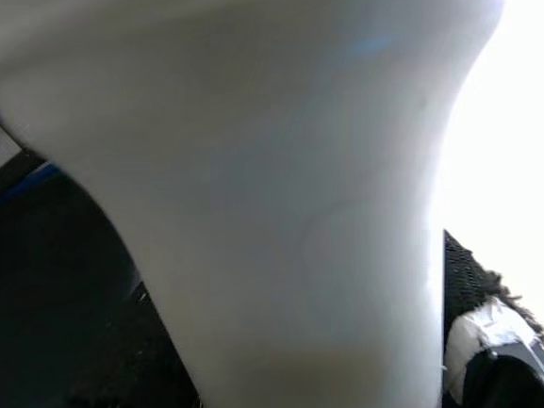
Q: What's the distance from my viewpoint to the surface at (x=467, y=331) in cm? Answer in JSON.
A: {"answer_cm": 6.1}
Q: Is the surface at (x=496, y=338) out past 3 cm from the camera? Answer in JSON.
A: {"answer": true}
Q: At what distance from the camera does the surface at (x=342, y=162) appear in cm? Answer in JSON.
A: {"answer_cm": 5.7}
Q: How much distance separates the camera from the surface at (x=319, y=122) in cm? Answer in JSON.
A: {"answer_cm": 5.5}
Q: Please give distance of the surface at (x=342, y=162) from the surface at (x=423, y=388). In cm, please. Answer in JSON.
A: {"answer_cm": 3.8}
